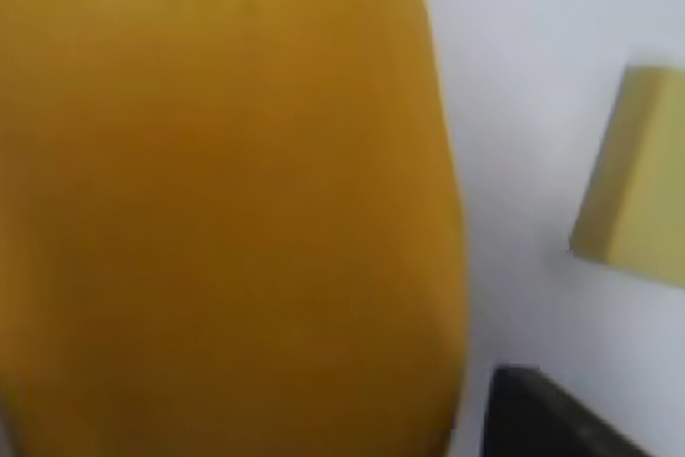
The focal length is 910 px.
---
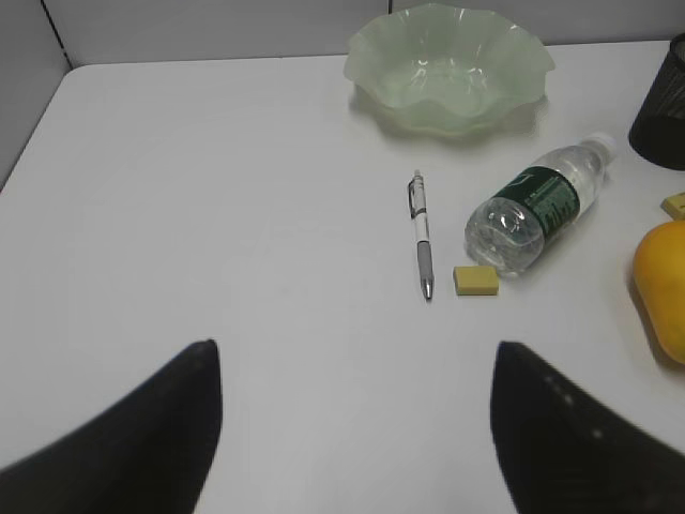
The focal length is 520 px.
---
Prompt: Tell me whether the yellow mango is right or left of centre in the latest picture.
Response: Right

